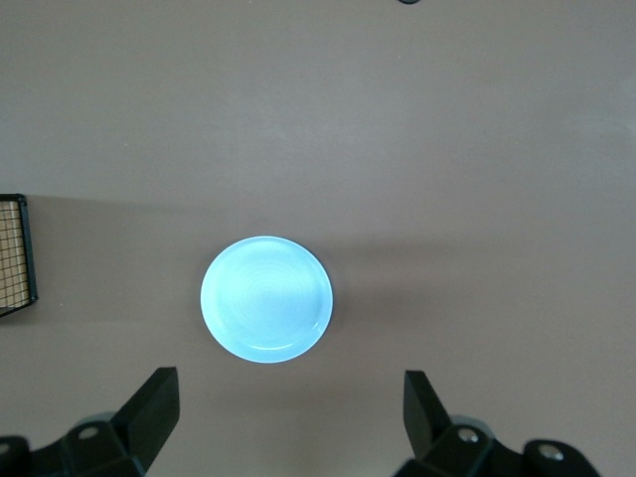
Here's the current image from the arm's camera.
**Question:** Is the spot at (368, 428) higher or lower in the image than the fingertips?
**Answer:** Lower.

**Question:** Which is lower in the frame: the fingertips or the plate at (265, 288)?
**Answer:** The fingertips.

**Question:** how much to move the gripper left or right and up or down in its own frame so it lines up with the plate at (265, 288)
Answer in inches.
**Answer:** Left by 2.5 inches / down by 2.2 inches.

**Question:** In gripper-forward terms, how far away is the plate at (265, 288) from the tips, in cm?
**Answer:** About 39.1 centimeters.

